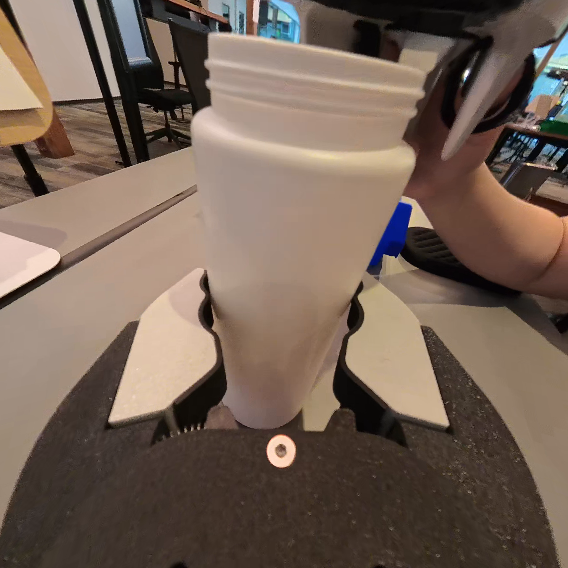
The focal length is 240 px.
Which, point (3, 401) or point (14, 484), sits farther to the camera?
point (3, 401)

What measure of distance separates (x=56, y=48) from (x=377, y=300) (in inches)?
225.07

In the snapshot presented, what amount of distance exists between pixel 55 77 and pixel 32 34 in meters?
0.456

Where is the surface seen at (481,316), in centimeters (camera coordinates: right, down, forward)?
(25.3, 4.1, 30.6)

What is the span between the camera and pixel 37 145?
2.187 metres

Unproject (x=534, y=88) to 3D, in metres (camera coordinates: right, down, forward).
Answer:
(4.066, -3.168, 3.864)

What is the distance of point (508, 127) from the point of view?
3.333 m

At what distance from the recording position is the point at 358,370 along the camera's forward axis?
7.1 centimetres

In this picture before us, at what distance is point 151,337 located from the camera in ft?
0.264

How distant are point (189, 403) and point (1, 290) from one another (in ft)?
0.971

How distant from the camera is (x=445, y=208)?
0.780 feet

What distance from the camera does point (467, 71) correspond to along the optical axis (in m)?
0.108

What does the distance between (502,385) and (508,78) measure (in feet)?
0.866

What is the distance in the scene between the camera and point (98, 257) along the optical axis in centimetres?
28.8

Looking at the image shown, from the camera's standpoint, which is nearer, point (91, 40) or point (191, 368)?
point (191, 368)

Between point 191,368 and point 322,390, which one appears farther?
point 322,390

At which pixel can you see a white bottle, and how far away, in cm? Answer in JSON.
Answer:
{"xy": [301, 215], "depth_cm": 5.9}

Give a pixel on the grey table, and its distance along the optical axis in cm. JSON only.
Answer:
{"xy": [77, 322], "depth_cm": 21.9}

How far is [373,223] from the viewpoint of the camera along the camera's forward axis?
0.221 feet
